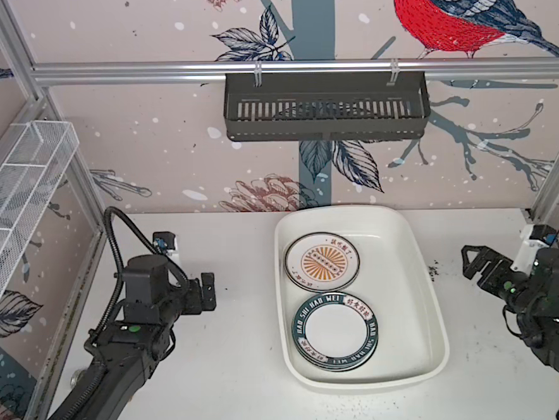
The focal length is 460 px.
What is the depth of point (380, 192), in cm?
123.5
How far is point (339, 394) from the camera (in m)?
0.92
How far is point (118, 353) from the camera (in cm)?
58.1
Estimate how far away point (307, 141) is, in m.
1.11
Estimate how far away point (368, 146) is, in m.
1.13
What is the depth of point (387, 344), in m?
0.99
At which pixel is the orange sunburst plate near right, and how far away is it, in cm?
(315, 261), 111.7 cm
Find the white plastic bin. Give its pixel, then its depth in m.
(413, 348), 0.967 m
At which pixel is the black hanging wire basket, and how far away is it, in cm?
(294, 114), 107.3 cm
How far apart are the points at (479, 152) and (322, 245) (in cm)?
44.9
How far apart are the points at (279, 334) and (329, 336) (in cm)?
12.4
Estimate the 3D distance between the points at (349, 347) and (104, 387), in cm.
53.7
